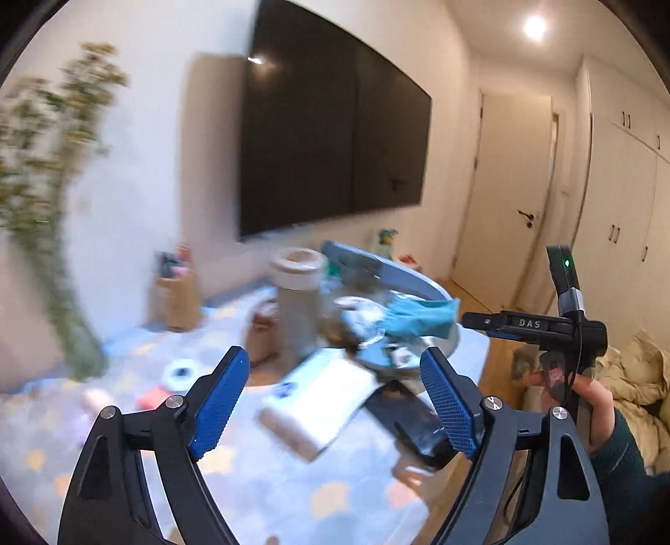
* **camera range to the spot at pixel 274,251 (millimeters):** 695
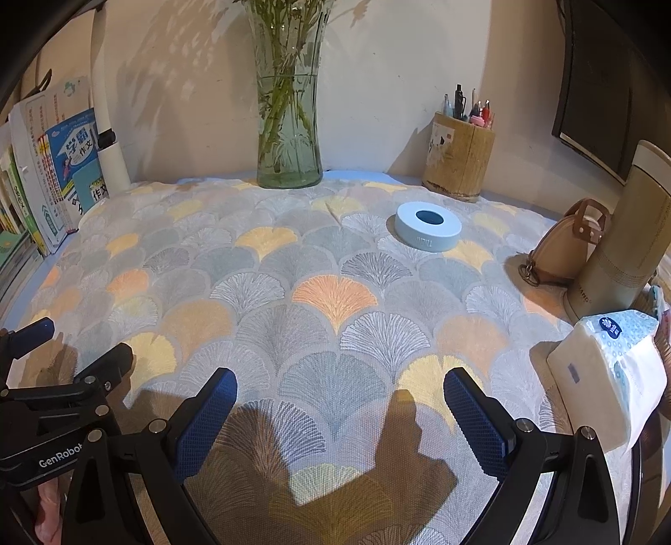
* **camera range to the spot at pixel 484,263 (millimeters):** 221
